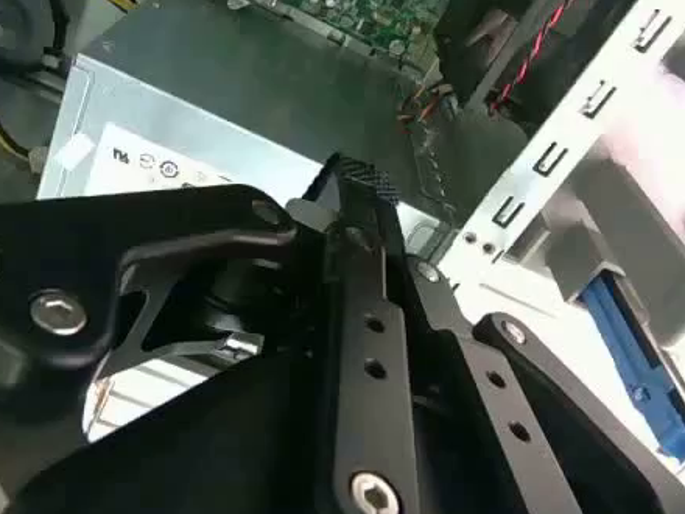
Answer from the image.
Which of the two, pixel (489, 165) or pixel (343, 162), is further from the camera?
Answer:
Looks like pixel (489, 165).
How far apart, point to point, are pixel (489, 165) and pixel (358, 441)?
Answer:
7.4 in
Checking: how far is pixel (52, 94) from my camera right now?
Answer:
I'd say 13.6 in.
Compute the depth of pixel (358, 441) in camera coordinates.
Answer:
Maybe 2.8 in.
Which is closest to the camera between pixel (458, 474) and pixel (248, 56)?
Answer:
Pixel (458, 474), it seems.
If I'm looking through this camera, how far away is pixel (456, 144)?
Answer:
10.3 in from the camera.
